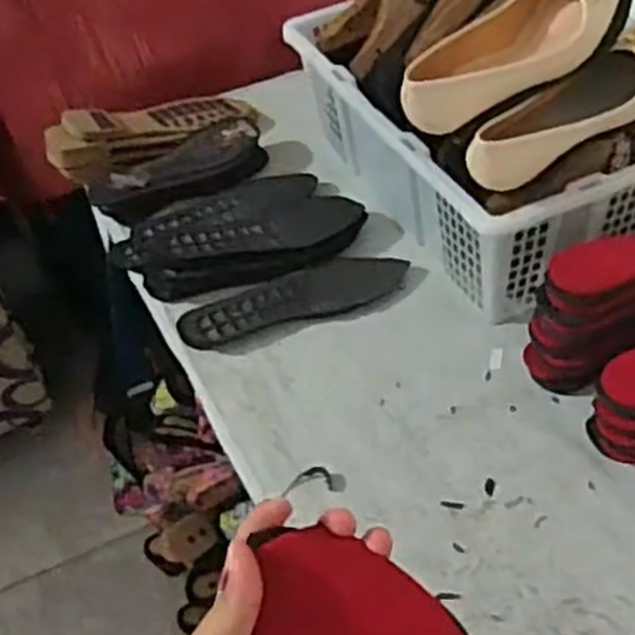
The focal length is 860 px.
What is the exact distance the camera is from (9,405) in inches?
64.81

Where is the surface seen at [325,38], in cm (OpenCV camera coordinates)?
(1.0, -33.0, 103.5)

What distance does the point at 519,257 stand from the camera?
2.774ft

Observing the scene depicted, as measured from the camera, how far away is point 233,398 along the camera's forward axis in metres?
0.858

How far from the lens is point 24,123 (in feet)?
4.746

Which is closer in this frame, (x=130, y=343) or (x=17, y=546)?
(x=130, y=343)

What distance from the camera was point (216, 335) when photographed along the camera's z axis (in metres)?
0.902

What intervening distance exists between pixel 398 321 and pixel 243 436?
0.218m

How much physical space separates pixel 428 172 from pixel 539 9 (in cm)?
18.0

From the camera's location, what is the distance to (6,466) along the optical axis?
67.78 inches

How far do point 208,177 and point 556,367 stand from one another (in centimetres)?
51.5

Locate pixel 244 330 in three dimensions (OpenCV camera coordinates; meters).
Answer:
(-0.076, 0.015, 0.913)

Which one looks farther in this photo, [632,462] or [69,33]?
[69,33]

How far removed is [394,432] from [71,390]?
1.079m

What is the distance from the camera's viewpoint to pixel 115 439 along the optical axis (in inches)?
68.10

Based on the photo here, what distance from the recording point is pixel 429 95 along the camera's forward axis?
74.3cm

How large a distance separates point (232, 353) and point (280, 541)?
516 mm

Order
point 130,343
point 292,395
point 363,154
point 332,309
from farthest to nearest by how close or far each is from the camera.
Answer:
point 130,343 > point 363,154 > point 332,309 > point 292,395

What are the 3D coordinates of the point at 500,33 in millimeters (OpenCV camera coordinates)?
(168, -261, 796)

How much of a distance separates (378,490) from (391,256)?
330 millimetres

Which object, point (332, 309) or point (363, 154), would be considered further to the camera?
point (363, 154)

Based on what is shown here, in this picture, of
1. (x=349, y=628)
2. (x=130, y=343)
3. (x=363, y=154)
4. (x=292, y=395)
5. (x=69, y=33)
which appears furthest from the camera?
(x=130, y=343)

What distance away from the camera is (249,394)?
2.823 ft
